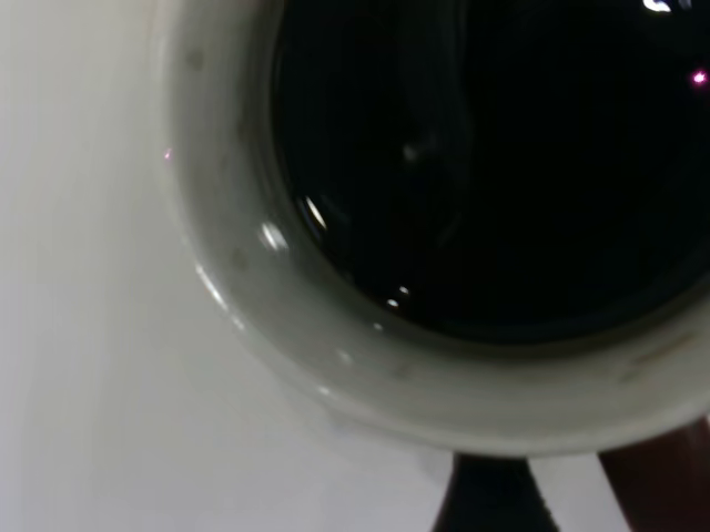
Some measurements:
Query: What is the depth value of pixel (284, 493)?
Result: It's roughly 22.2 cm from the lens.
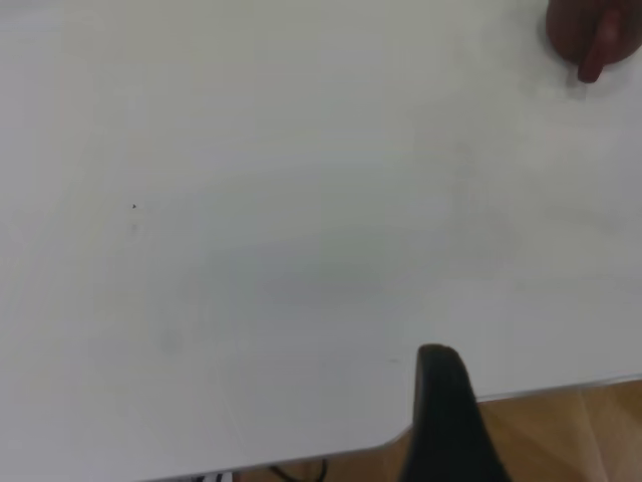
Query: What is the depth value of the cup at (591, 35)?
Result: It's roughly 54.5 cm from the lens.
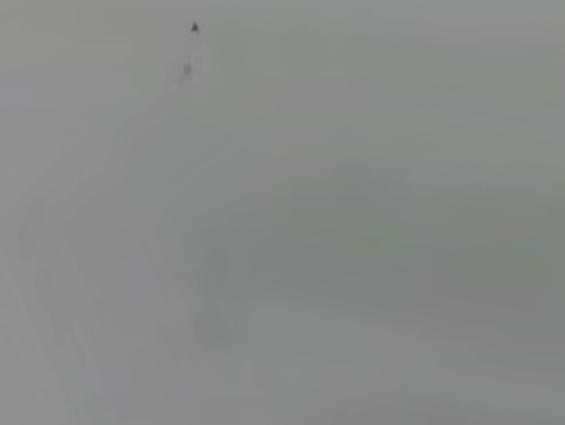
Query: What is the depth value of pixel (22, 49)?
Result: It's roughly 58.6 cm from the lens.
